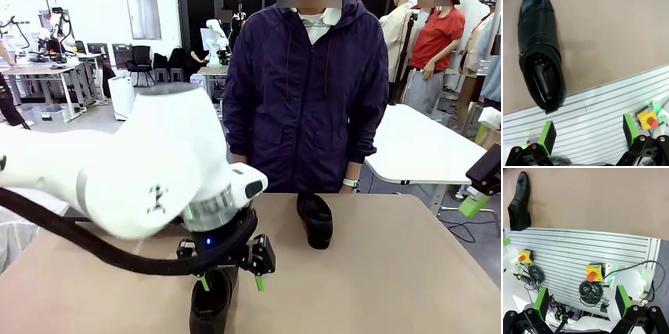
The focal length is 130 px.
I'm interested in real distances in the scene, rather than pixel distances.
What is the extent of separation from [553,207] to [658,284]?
142.8 centimetres

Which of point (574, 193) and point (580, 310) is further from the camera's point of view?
point (580, 310)

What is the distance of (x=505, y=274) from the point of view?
97.2 centimetres

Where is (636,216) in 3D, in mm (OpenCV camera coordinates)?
(159, -110, 364)

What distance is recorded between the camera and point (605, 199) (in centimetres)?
37.9

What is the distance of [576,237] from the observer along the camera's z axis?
634 millimetres

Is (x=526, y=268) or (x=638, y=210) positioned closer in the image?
(x=638, y=210)

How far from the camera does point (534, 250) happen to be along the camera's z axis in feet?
2.612

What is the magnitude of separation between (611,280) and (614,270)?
5.1 cm

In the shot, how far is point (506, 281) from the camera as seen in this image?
0.988 metres

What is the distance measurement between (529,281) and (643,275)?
31.94 inches

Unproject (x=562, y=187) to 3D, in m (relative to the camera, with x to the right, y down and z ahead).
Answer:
(-0.085, -0.235, 0.416)

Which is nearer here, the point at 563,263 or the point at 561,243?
the point at 561,243

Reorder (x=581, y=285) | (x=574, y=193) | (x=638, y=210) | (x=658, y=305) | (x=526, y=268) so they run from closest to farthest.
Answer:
(x=638, y=210), (x=574, y=193), (x=581, y=285), (x=526, y=268), (x=658, y=305)

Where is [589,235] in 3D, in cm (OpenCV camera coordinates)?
(1.6, -7.8, 60.2)

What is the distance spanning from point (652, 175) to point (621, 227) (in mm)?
205

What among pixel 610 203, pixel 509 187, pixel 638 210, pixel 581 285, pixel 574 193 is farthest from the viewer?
pixel 581 285

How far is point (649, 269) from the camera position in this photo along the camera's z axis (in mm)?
539

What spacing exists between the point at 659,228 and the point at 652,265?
0.796 ft

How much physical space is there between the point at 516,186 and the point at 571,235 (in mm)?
370

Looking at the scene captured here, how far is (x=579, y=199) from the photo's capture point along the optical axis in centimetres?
41.3

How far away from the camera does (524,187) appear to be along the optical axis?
43.1 cm

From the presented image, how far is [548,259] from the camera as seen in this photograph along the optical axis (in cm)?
77.8
